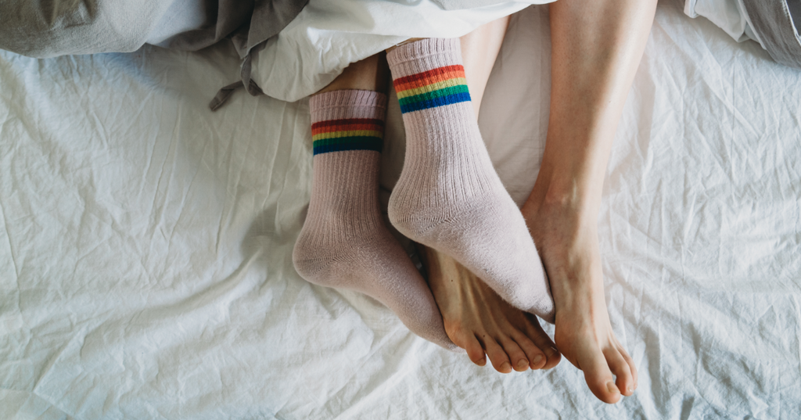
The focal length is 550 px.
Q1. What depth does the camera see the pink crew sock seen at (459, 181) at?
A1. 52.7 cm

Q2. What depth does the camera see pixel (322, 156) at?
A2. 58.9 cm

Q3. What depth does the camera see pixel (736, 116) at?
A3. 63.5 cm

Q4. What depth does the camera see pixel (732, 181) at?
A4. 62.6 cm

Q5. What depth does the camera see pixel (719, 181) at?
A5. 62.7 cm

